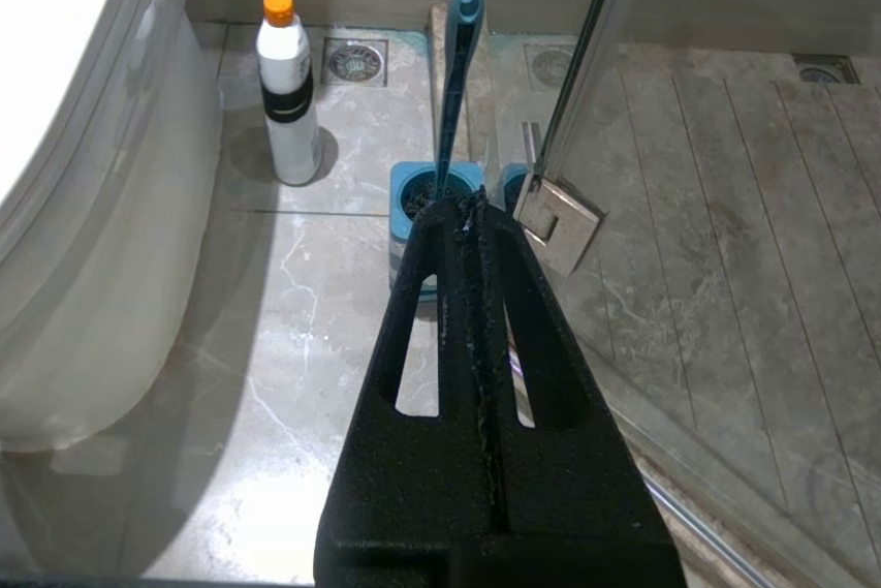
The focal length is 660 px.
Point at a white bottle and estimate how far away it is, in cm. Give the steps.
Pixel: (283, 38)
Endpoints: (262, 90), (313, 84)
Size in the image = √((313 - 262)² + (90 - 84)²) = 51 px
Actual size ≈ 5.6 cm
Depth = focal length · actual size / size in the image = 660 · 5.6 / 51 = 72.5 cm
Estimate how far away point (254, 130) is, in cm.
88.5
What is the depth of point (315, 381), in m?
0.729
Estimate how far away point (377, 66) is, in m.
0.957
